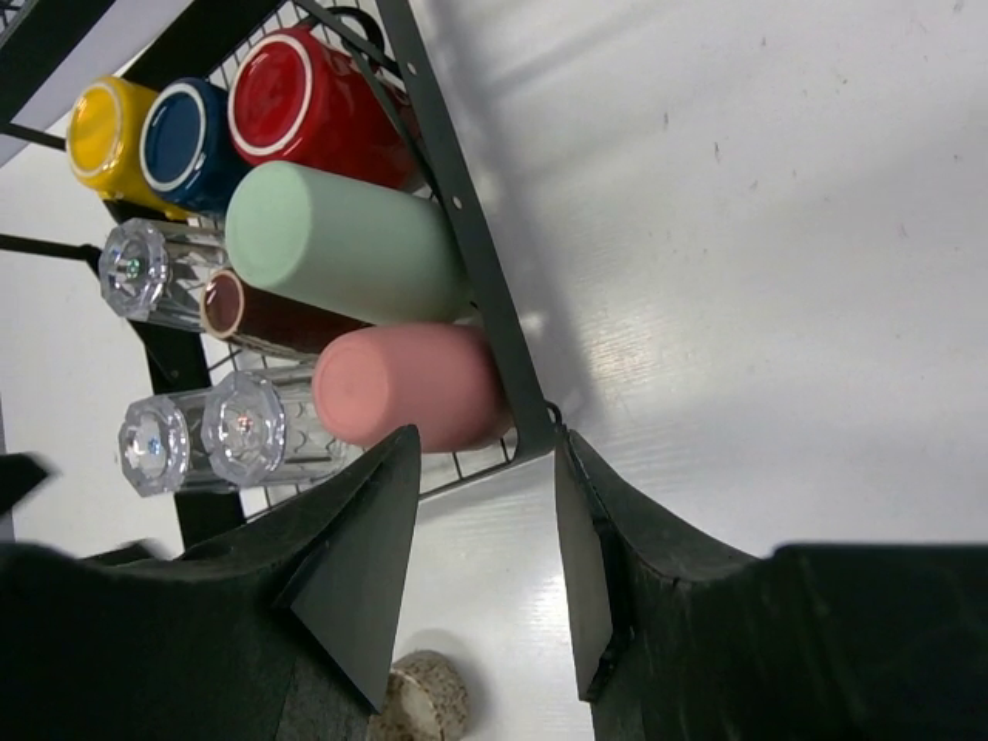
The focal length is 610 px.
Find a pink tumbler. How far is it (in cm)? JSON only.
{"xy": [426, 377], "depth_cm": 29.1}
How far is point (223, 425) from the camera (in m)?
0.354
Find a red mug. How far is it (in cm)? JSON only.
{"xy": [303, 107], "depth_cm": 33.3}
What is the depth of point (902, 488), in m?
0.293
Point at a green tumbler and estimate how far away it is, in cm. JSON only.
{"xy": [334, 243], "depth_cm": 28.1}
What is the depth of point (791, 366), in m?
0.317
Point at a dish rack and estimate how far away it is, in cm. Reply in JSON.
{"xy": [207, 42], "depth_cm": 48.2}
